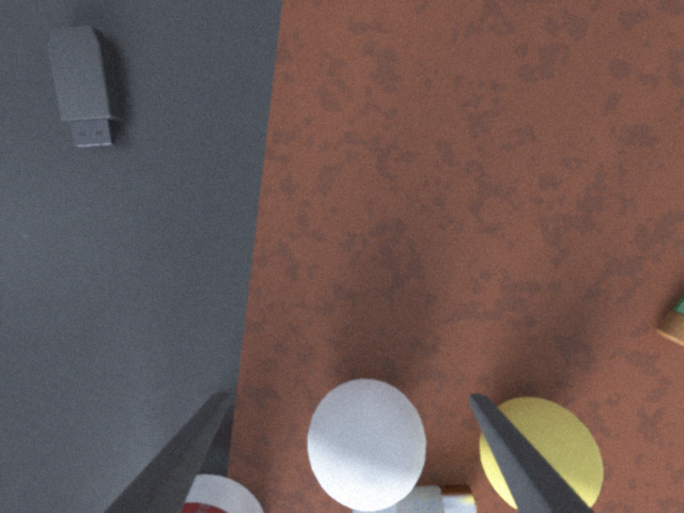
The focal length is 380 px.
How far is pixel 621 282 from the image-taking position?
0.477 feet

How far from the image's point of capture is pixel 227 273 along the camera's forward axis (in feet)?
0.496

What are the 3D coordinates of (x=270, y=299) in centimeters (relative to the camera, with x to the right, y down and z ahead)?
(-2.9, 1.8, 15.2)

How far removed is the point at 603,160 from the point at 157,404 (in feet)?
0.668

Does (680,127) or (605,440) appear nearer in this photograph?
(680,127)

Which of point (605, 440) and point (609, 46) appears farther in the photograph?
point (605, 440)

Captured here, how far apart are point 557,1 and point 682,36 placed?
0.045 m

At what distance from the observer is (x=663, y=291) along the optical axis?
145mm

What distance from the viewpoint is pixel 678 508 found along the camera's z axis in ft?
0.533

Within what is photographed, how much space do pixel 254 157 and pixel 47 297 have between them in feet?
0.346

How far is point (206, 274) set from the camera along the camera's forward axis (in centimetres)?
15.1

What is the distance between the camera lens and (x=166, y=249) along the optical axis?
15.0 cm

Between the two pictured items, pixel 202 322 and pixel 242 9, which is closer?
pixel 242 9

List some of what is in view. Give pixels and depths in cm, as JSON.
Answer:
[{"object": "ball", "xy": [367, 445], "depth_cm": 11.8}, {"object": "battery", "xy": [433, 500], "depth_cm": 15.4}]

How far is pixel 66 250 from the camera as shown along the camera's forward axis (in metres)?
0.152

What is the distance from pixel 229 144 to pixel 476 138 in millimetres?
92

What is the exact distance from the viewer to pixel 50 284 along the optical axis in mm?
155

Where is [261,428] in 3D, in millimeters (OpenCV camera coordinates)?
(-35, 74, 163)
